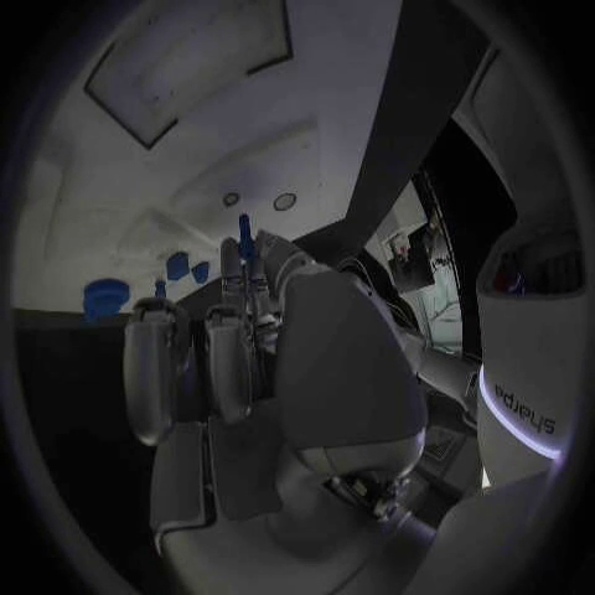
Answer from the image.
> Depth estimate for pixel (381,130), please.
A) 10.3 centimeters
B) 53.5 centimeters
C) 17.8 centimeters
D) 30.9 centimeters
A
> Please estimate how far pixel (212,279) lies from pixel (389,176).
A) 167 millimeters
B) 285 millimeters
B
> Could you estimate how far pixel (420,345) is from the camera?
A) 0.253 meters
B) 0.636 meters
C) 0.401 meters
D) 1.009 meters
C
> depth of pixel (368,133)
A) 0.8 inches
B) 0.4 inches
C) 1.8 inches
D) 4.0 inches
D
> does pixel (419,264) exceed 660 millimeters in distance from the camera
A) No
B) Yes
B
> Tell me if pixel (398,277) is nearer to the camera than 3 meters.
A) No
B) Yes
B
